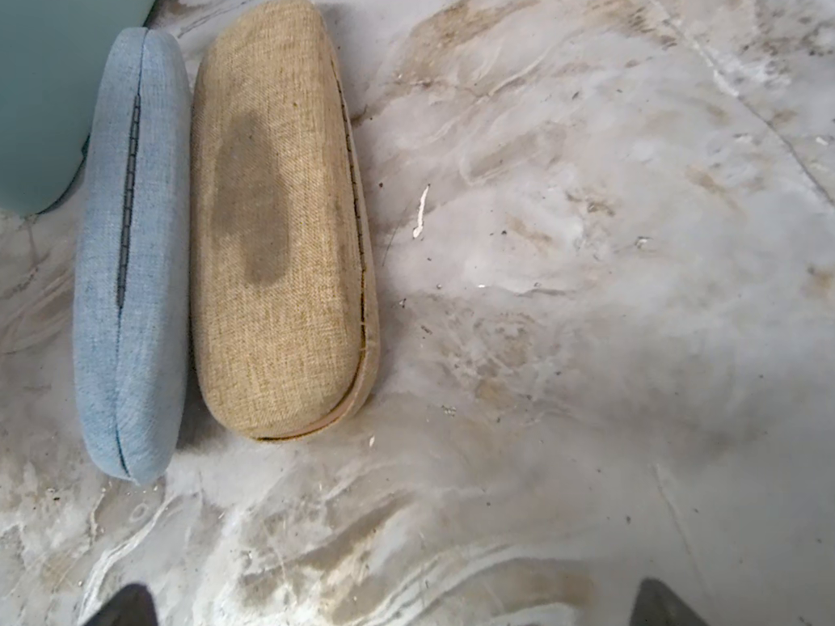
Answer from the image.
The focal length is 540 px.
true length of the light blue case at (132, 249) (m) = 0.151
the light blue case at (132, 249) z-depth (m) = 0.174
